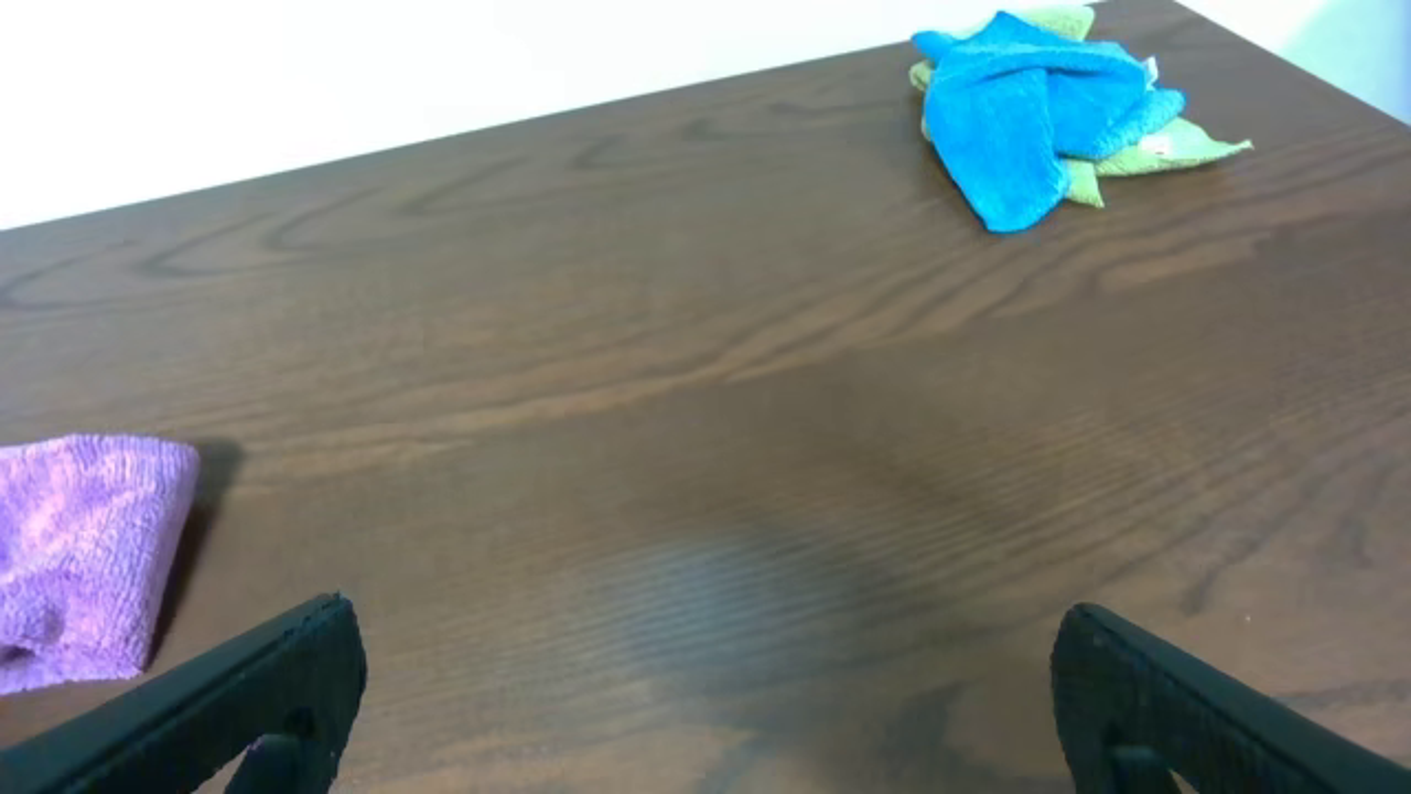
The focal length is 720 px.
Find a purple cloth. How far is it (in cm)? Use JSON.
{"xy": [95, 488], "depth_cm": 33.0}
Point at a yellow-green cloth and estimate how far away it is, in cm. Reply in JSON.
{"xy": [1178, 146], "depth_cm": 47.6}
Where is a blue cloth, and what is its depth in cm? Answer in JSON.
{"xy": [1041, 95], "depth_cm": 45.8}
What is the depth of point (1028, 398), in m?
0.365
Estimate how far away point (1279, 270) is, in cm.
40.4
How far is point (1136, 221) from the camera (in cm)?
44.5
